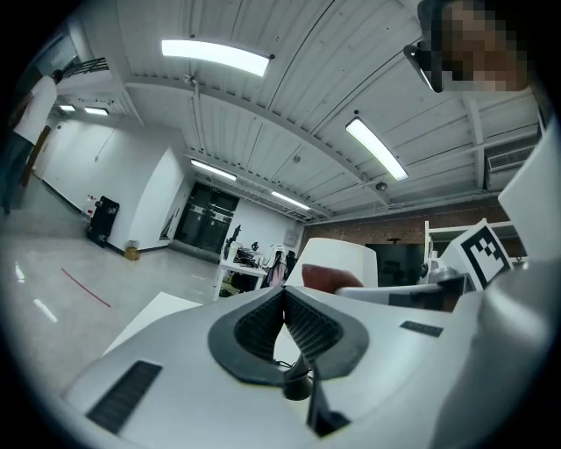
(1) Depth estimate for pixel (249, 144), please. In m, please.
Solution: 2.35
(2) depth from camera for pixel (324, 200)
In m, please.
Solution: 3.66
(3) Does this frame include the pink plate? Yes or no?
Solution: no
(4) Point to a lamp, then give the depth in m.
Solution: (337, 262), 0.20 meters
